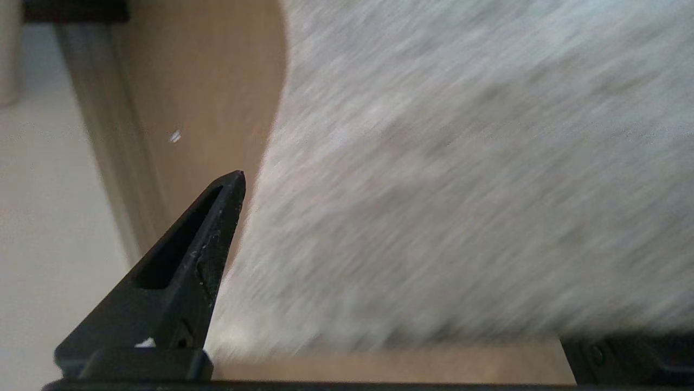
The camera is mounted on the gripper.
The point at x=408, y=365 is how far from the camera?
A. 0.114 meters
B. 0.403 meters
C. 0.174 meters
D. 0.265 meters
D. 0.265 meters
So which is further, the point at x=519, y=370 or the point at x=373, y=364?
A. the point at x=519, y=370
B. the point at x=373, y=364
B. the point at x=373, y=364
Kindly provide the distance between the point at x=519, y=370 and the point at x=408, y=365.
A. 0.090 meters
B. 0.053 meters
A. 0.090 meters
